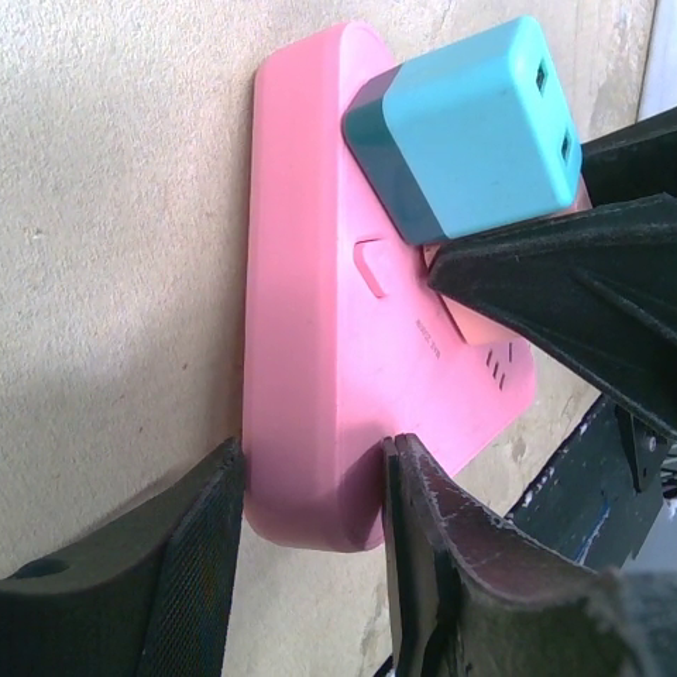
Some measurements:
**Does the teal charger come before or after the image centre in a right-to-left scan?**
before

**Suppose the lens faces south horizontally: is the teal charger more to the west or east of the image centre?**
west

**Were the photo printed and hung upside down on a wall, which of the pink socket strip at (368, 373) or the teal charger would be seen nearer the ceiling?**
the pink socket strip

